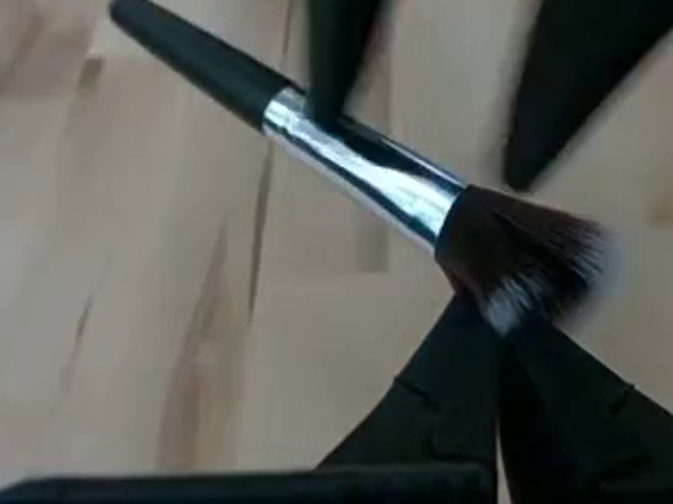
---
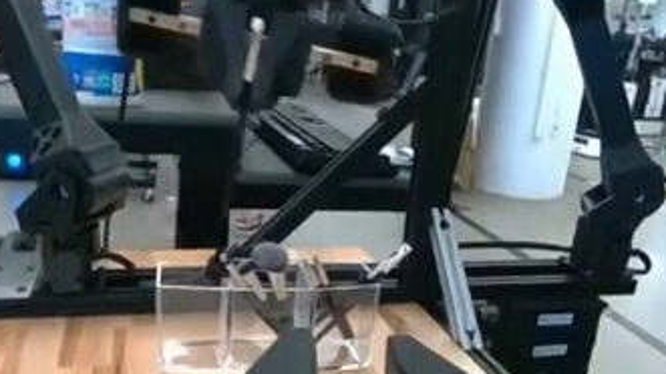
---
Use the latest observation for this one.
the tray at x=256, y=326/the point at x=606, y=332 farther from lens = the point at x=606, y=332
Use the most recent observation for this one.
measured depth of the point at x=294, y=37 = 428 mm
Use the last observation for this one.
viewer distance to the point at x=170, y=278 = 525 mm
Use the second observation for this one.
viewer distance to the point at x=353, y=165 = 666 mm
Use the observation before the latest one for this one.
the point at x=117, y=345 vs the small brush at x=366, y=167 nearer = the small brush at x=366, y=167
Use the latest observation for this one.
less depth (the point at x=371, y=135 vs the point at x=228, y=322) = the point at x=228, y=322
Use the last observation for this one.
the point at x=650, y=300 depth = 3106 mm
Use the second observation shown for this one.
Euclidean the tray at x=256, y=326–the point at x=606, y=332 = 2548 mm
